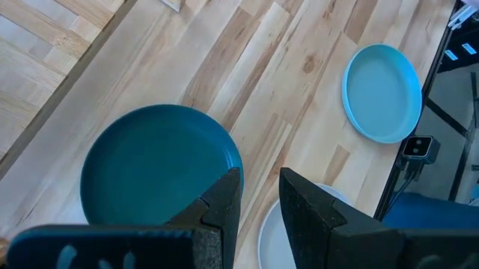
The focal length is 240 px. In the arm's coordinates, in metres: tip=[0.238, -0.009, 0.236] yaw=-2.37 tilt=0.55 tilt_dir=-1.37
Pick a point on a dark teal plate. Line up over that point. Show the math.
Dark teal plate: pixel (156, 164)
Where the gripper would land: (194, 167)
Error right in the image ~ -0.050 m
Error up in the image ~ 0.004 m
Image right, in the arm's axes = (cos(yaw), sin(yaw)) = (cos(-2.37), sin(-2.37)) = (-0.717, -0.697)
Image up, in the arm's axes = (-sin(yaw), cos(yaw)) = (0.697, -0.717)
Move = error right * image right + error up * image up = -0.050 * (-0.717, -0.697) + 0.004 * (0.697, -0.717) = (0.039, 0.032) m
Target = tip + move = (0.238, -0.009) + (0.039, 0.032) = (0.277, 0.023) m
Length of the move = sqrt(0.039**2 + 0.032**2) = 0.050 m
Already lined up (within 0.02 m)? 0.050 >= 0.02, so no
